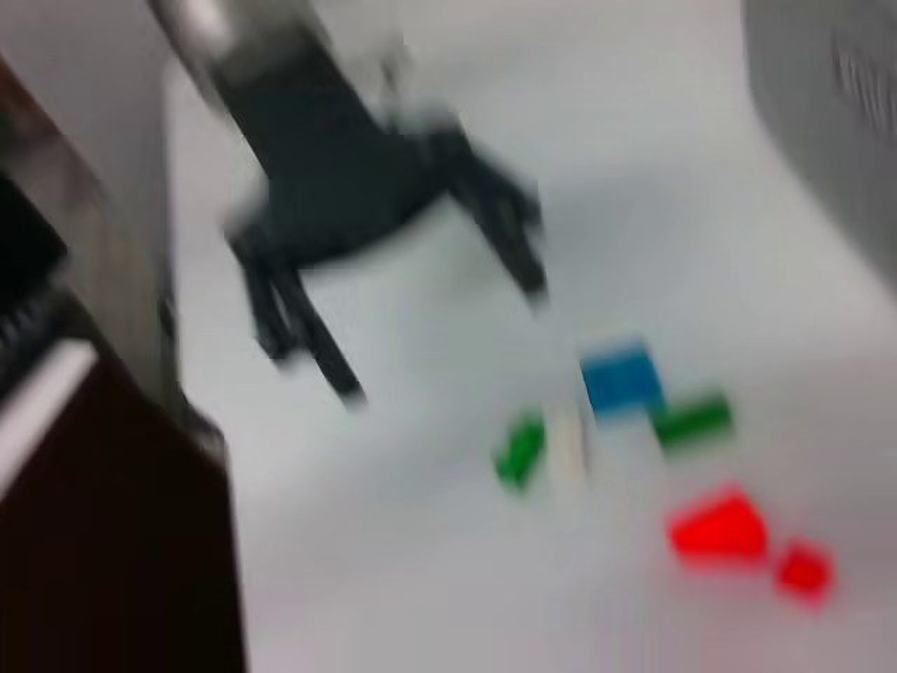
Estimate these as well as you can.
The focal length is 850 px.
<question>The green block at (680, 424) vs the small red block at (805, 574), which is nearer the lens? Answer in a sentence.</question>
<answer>Of the green block at (680, 424) and the small red block at (805, 574), the camera is closer to the small red block.</answer>
